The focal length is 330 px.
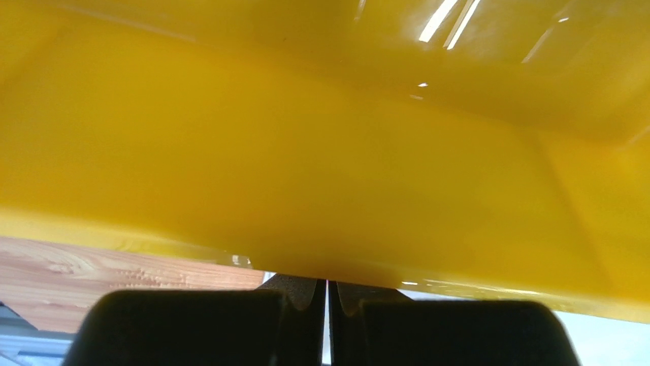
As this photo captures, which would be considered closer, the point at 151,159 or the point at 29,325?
the point at 151,159

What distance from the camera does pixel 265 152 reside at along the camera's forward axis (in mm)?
86

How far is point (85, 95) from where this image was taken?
0.265 ft

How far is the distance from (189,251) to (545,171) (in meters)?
0.109

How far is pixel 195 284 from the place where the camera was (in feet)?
0.764

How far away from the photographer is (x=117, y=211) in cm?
7.1

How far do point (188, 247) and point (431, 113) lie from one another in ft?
0.269

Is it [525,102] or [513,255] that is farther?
[525,102]

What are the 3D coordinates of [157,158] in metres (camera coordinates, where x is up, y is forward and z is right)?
(0.007, 0.078, -0.041)

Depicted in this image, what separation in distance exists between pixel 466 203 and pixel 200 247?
71mm

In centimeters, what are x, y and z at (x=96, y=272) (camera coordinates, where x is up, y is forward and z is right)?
(-5.8, 22.2, -15.9)

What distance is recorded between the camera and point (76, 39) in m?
0.087

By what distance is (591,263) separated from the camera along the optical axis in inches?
3.64

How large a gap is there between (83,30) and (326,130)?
0.072 m

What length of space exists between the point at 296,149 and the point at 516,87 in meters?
0.077

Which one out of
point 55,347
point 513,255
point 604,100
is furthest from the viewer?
point 55,347

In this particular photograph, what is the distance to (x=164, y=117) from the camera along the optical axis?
8.3 cm

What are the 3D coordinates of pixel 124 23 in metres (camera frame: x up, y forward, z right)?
(0.047, 0.094, -0.059)

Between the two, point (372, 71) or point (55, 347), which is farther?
point (55, 347)

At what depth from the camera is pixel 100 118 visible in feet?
0.259

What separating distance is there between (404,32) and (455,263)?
0.220ft

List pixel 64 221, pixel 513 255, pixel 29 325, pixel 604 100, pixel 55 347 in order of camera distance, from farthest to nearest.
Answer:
pixel 55 347
pixel 29 325
pixel 604 100
pixel 513 255
pixel 64 221

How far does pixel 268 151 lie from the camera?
0.086 m
